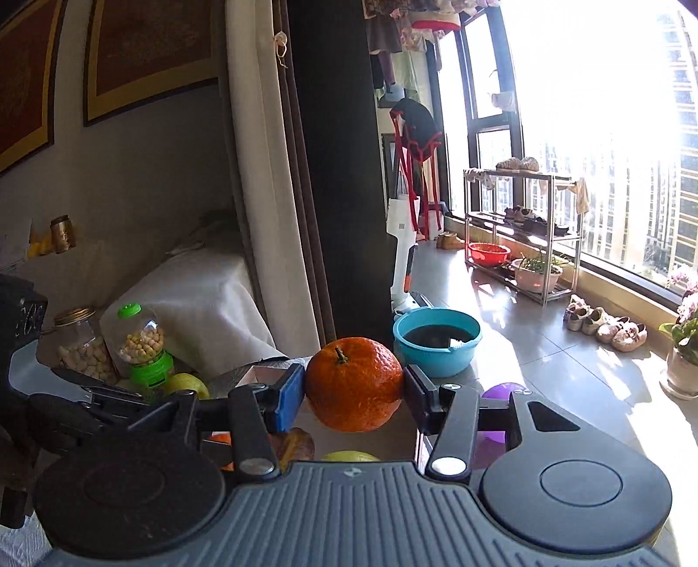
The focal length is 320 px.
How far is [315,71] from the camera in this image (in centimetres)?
79.4

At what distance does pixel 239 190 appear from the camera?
59.7 centimetres

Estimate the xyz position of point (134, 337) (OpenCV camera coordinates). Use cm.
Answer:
(-30.4, 6.0, 37.7)

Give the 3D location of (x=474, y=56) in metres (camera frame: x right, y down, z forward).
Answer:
(1.140, -2.209, 2.275)

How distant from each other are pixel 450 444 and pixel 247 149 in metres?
0.597

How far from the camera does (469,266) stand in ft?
8.229

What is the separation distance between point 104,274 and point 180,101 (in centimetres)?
74.1

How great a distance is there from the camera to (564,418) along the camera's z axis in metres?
0.066

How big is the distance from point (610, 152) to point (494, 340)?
4.543 ft

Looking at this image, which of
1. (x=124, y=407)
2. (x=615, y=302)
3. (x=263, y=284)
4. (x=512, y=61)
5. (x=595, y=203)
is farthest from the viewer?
(x=512, y=61)

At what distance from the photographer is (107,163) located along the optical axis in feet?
3.264

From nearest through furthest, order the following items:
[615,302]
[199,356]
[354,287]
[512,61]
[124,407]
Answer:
[124,407]
[199,356]
[354,287]
[615,302]
[512,61]

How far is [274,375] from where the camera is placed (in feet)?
1.187

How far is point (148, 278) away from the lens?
56.0 centimetres

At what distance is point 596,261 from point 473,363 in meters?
1.130

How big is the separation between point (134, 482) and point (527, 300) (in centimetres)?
211.1

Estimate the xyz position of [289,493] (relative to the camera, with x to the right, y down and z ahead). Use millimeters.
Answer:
(-11, 36, 49)

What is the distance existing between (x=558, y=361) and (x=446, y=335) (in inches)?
21.53

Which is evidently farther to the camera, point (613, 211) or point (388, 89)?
point (388, 89)

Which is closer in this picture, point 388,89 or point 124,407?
point 124,407

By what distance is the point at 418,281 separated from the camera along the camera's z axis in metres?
2.305

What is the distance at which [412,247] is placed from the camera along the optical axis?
1528 millimetres

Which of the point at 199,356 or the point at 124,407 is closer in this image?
the point at 124,407
